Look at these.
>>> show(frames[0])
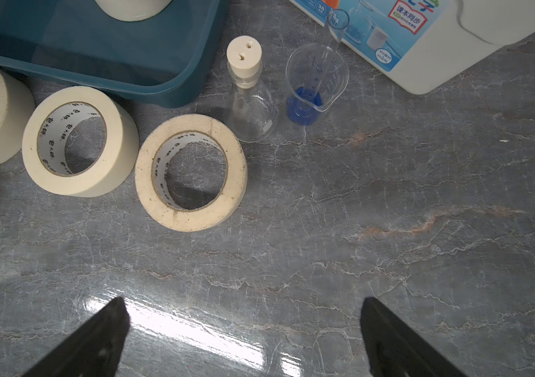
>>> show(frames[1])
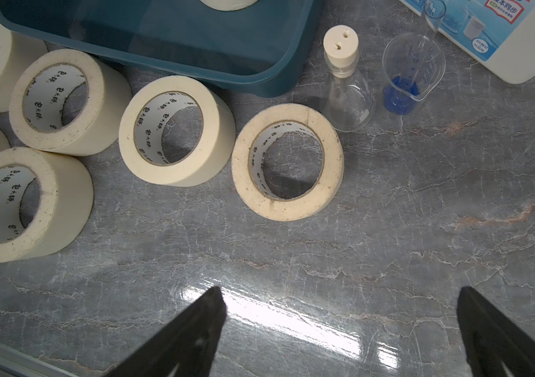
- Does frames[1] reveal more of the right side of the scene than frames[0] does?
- No.
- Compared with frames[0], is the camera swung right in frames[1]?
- No.
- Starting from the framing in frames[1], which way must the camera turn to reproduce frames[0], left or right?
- Right.
